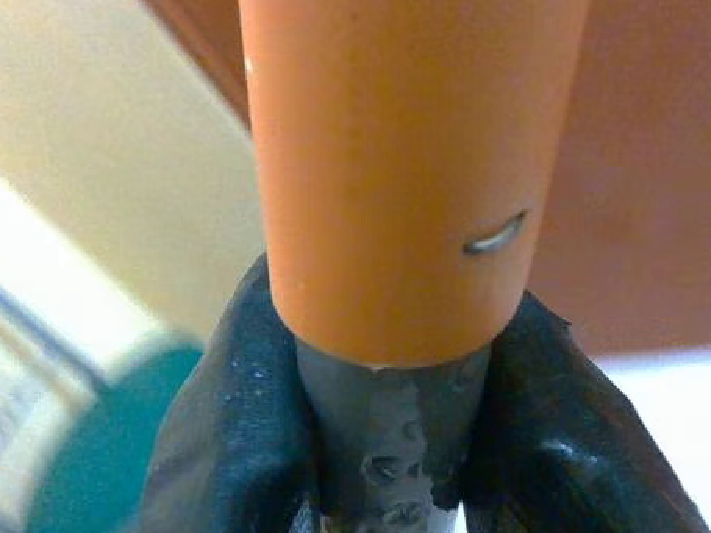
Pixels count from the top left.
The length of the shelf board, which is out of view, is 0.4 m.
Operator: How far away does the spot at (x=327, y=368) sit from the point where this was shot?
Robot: 6.2 cm from the camera.
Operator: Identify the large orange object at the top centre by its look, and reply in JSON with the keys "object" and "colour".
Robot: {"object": "smooth cylinder, like a tube or handle", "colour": "orange"}
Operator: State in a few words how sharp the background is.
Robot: Blurry and out of focus
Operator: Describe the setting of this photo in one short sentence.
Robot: It looks like an indoor space with a pale wall or floor area and a large reddish-brown surface behind the close-up object.
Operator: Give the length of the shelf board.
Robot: 0.4 m
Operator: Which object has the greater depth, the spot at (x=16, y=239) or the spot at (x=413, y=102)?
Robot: Looks like the spot at (x=16, y=239).
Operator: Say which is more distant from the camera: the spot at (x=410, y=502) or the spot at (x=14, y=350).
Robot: The spot at (x=14, y=350) is further away.
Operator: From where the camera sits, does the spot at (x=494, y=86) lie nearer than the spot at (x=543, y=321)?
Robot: yes
